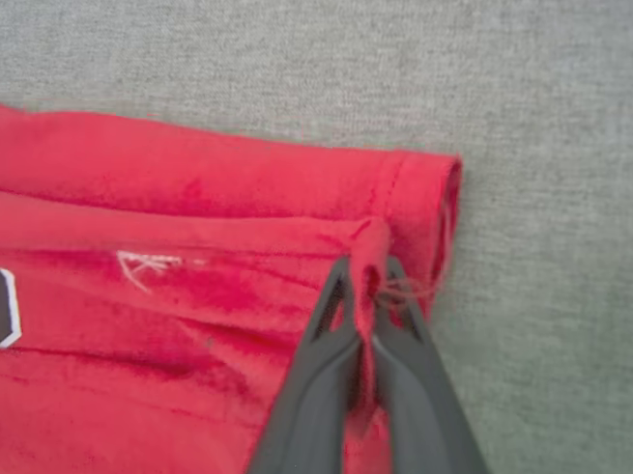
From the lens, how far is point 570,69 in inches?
4.71

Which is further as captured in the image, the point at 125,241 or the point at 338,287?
the point at 125,241

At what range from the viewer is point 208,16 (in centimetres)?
16.4

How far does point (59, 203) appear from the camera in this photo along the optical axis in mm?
166

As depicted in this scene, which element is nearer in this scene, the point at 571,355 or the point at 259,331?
the point at 571,355

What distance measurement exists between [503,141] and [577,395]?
68mm

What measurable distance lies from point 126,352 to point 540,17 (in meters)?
0.161

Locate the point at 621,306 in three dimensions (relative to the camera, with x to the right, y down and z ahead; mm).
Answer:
(75, 17, 108)

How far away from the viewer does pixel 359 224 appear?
0.121m

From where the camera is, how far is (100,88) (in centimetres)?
17.6

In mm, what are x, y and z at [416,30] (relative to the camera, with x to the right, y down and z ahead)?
(29, -60, 136)

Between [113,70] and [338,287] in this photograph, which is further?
[113,70]

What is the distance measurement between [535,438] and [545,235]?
0.052m

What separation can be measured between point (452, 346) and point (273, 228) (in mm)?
58

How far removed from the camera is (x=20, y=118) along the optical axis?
0.584ft

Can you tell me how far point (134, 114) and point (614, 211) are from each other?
0.151 meters

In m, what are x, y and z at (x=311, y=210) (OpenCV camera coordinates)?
(-0.001, -0.007, 0.133)

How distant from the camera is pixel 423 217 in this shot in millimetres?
118

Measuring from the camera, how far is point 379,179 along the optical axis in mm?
125

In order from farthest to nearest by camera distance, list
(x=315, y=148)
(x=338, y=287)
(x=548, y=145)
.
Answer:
(x=315, y=148) → (x=548, y=145) → (x=338, y=287)

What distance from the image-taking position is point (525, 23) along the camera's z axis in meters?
0.126

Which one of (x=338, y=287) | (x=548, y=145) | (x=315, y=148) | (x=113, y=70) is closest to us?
(x=338, y=287)

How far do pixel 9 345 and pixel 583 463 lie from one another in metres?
0.188
